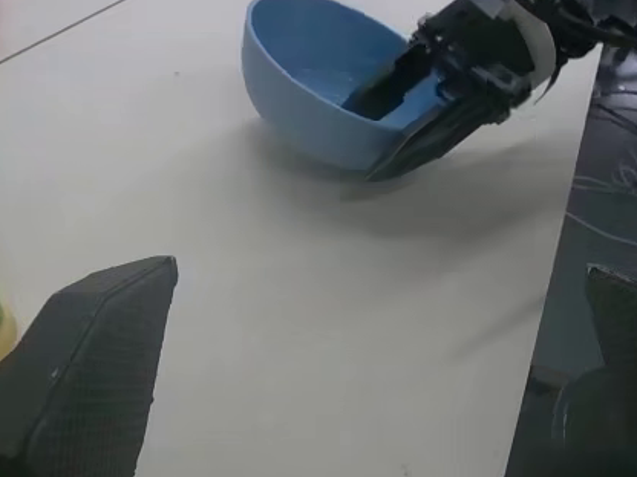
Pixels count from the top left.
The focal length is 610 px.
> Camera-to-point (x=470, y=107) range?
30.8 centimetres
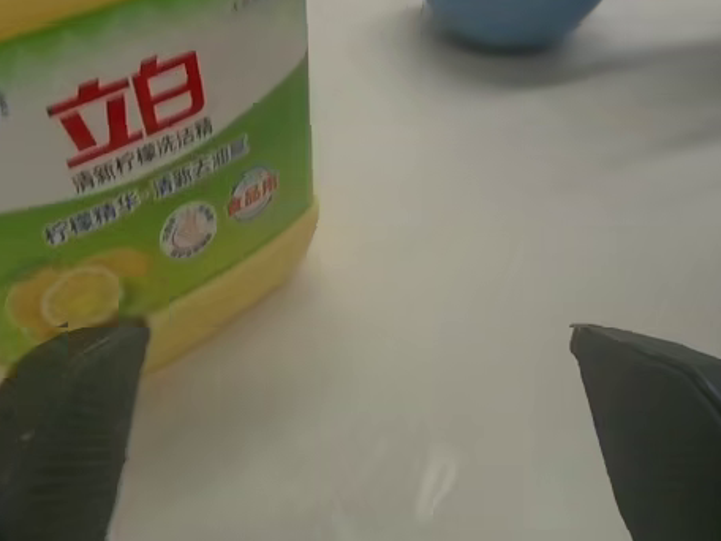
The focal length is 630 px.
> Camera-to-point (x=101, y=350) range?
7.8 centimetres
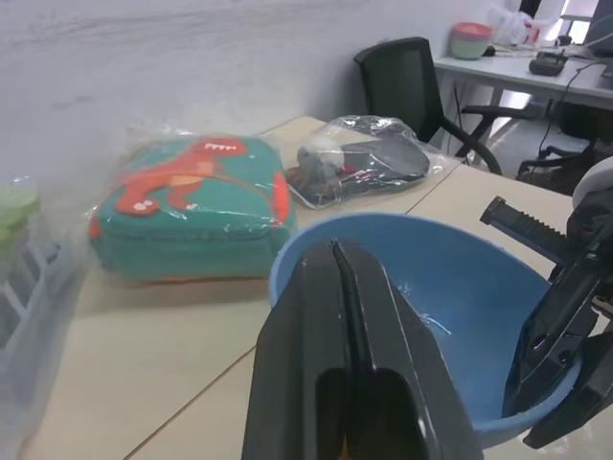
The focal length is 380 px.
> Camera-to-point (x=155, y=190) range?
42.2 centimetres
